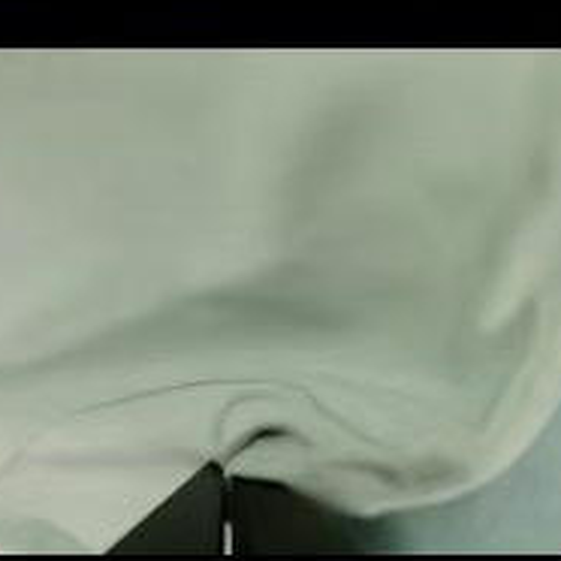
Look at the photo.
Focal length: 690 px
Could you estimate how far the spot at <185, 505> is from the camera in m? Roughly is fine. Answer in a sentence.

The z-distance from the camera to the spot at <185, 505> is 0.15 meters.

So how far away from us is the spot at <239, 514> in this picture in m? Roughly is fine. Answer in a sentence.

The range from the camera to the spot at <239, 514> is 0.16 meters.

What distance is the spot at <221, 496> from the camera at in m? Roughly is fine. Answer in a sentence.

From where the picture was taken, the spot at <221, 496> is about 0.16 meters away.

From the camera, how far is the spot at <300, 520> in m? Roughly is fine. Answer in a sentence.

The spot at <300, 520> sits 0.14 meters from the camera.

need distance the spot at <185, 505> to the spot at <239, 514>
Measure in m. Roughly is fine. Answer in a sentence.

distance from the spot at <185, 505> to the spot at <239, 514> is roughly 0.02 meters

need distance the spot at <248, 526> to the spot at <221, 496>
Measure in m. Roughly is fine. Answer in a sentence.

The real-world distance between the spot at <248, 526> and the spot at <221, 496> is approximately 0.01 meters.

